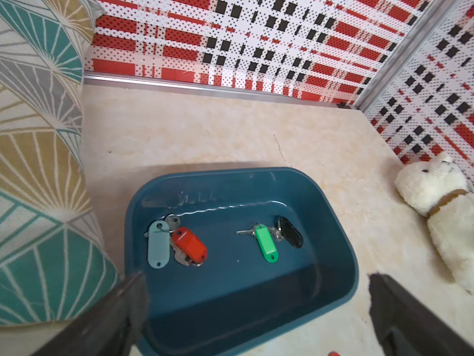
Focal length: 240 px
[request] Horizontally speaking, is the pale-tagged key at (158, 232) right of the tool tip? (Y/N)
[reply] N
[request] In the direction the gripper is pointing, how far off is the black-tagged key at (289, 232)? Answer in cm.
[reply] About 20 cm
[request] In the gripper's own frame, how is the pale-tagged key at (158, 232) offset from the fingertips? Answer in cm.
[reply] Left by 11 cm, down by 12 cm and forward by 15 cm
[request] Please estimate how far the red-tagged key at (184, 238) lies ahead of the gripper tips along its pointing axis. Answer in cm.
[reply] About 15 cm
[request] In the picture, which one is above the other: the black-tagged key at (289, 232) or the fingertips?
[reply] The black-tagged key at (289, 232)
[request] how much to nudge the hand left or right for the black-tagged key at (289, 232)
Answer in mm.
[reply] Right by 48 mm
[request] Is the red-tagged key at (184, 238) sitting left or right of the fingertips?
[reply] Left
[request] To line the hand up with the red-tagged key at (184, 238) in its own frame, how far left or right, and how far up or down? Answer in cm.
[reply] Left by 8 cm and down by 13 cm
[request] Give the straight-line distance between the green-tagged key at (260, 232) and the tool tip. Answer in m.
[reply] About 0.24 m
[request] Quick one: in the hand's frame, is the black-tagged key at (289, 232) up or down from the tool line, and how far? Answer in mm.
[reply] Down by 168 mm
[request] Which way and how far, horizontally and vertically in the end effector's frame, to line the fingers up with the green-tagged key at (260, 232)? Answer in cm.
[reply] Right by 1 cm and down by 15 cm
